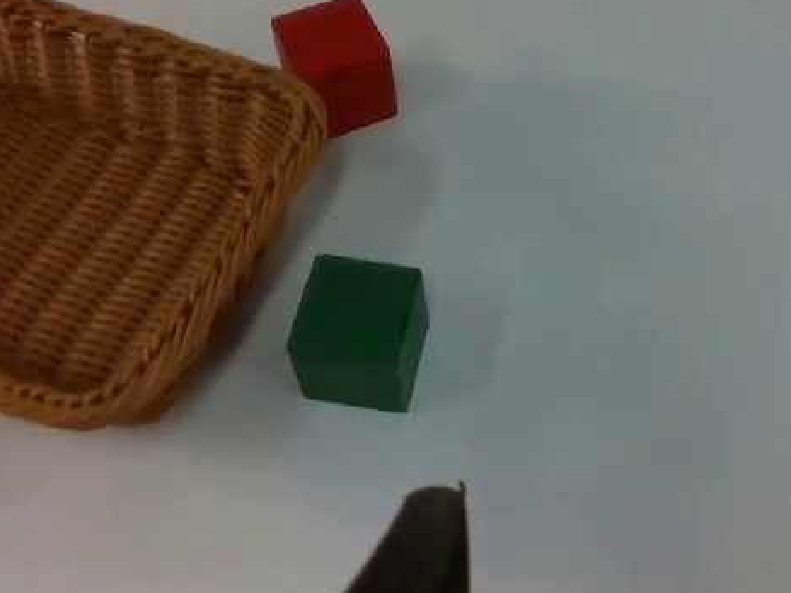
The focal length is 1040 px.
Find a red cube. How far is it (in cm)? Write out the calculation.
Location: (336, 62)
Endpoints: (317, 4), (359, 128)
Size in the image = √((359 - 317)² + (128 - 4)²) = 131 px
Real size ≈ 6.7 cm
Distance = focal length · real size / size in the image = 1040 · 6.7 / 131 = 53.2 cm
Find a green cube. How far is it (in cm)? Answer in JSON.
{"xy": [358, 333], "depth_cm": 43.8}
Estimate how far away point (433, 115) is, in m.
0.571
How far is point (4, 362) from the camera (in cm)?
47.3
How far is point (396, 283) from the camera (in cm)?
45.1
